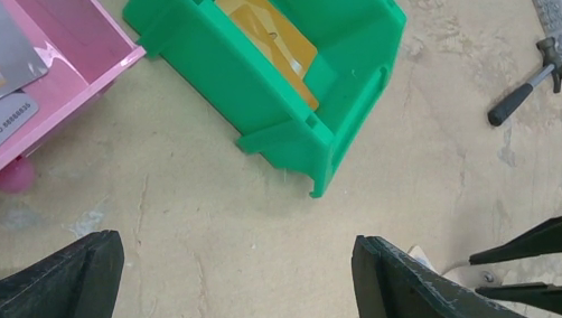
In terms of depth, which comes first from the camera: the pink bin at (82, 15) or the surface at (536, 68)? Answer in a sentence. I'd say the pink bin at (82, 15).
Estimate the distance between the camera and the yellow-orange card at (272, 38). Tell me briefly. Approximately 353 mm.
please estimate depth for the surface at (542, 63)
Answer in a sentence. I'd say 588 mm.
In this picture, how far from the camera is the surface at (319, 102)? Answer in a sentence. That's 374 mm.
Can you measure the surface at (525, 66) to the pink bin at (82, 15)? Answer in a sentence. I'd say 505 mm.
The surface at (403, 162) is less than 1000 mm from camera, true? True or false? true
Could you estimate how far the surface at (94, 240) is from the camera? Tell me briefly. Roughly 127 mm.
